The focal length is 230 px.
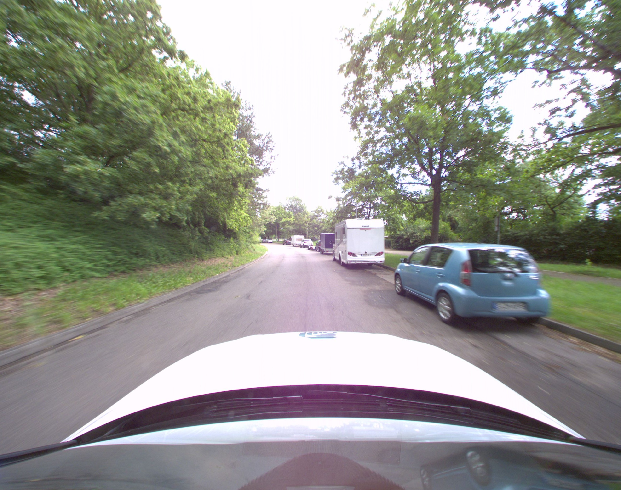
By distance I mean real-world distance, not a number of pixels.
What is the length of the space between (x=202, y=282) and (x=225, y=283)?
830mm

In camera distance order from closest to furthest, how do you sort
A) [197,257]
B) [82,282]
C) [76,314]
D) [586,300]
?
[76,314] < [586,300] < [82,282] < [197,257]

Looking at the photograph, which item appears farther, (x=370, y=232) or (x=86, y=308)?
(x=370, y=232)

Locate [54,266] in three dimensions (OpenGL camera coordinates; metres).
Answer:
(-5.88, -0.51, -5.25)

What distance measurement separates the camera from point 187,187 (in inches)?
289

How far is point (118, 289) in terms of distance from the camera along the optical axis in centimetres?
581

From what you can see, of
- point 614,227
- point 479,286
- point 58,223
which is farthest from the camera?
point 614,227

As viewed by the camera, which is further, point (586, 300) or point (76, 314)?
point (586, 300)

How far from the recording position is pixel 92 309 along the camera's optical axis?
4.68 metres

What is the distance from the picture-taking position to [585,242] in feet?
49.8

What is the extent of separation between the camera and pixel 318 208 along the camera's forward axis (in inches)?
1785

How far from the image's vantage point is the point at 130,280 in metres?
6.40

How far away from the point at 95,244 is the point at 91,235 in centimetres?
38

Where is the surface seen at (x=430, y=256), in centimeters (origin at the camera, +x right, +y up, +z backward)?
(251, -27, -504)

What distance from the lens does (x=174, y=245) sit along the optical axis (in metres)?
10.6

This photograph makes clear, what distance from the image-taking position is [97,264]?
6311 millimetres

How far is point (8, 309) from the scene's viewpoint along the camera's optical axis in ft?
12.6

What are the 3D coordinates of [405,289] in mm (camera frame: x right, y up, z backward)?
(2546, -1275, -6504)

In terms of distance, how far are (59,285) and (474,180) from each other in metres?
16.7

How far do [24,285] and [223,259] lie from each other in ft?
34.3

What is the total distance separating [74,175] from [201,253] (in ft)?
25.8

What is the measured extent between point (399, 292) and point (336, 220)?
20.6 meters

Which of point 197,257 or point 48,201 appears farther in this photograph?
point 197,257
